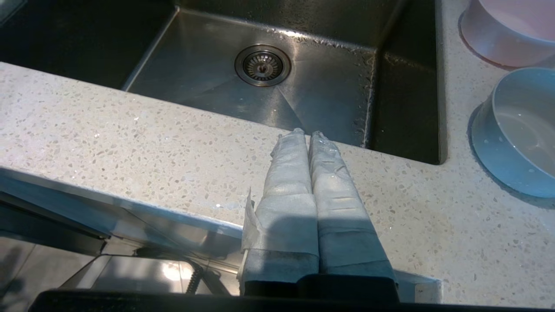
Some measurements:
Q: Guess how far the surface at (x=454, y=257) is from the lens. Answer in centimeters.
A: Close to 22 cm.
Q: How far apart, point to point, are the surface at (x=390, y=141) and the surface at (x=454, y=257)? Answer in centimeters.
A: Around 23 cm.
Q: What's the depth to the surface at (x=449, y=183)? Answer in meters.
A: Approximately 0.25 m.
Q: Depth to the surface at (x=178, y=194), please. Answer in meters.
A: About 0.22 m from the camera.
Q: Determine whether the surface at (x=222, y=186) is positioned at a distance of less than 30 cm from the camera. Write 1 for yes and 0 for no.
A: 1
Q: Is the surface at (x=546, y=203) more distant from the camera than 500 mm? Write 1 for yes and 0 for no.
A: 0
